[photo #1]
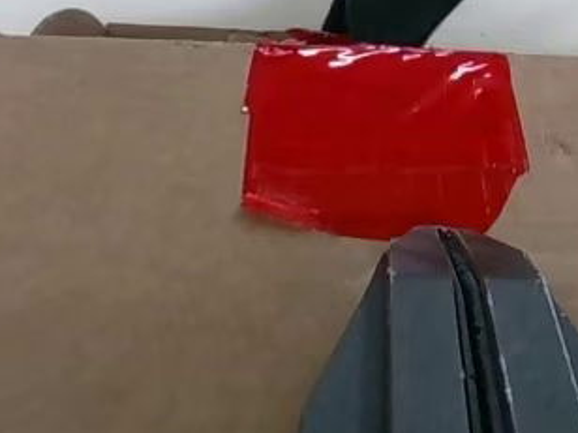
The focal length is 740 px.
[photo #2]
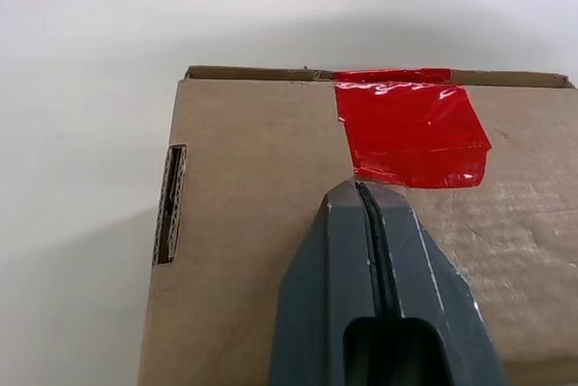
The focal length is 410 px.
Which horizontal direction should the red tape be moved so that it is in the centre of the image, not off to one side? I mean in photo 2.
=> Left.
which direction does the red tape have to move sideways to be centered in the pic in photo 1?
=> Left.
